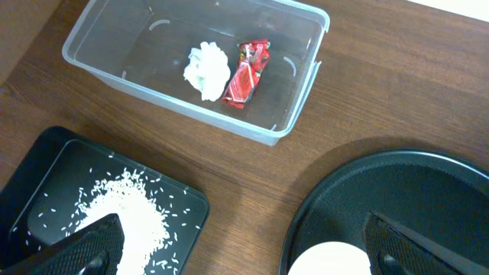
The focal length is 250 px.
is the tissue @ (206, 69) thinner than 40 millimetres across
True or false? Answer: False
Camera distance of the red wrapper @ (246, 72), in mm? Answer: Estimated at 372 millimetres.
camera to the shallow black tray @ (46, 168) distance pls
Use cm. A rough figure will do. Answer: 37 centimetres or so.
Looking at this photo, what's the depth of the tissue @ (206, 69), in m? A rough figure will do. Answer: The tissue @ (206, 69) sits about 0.37 metres away.
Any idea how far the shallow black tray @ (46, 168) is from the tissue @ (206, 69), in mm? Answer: Straight line: 286 millimetres.
